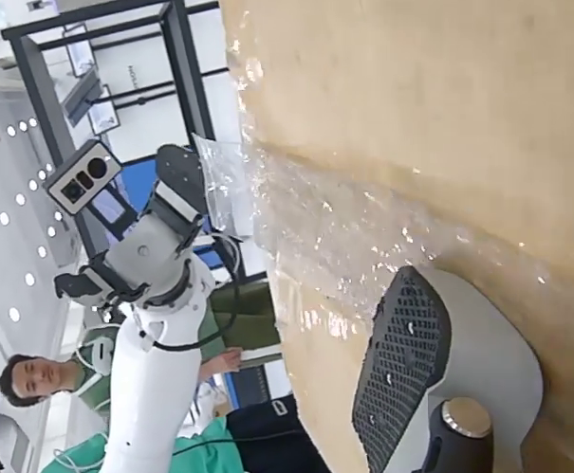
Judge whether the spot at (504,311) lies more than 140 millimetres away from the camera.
No.
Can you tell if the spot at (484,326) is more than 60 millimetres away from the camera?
Yes.
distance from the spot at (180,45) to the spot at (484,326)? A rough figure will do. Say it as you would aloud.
One thousand two hundred fourteen millimetres.
